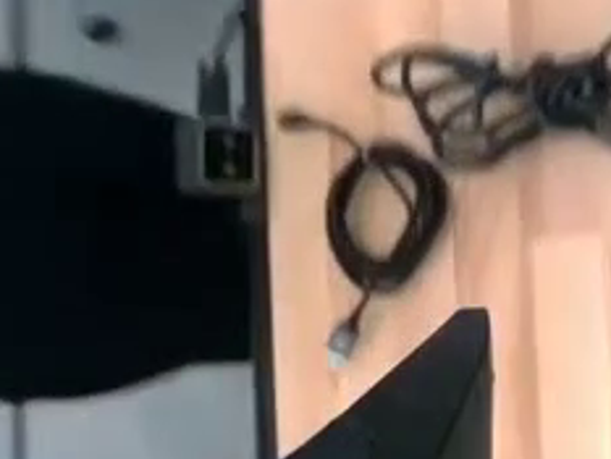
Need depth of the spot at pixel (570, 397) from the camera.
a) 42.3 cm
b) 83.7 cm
a)
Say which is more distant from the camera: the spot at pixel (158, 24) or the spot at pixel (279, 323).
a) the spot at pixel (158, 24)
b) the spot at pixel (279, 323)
a)
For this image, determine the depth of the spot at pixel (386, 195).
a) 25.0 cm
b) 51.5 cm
b)
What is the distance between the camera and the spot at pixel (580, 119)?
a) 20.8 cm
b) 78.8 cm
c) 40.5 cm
c)
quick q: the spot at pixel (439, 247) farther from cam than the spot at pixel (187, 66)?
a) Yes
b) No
b)
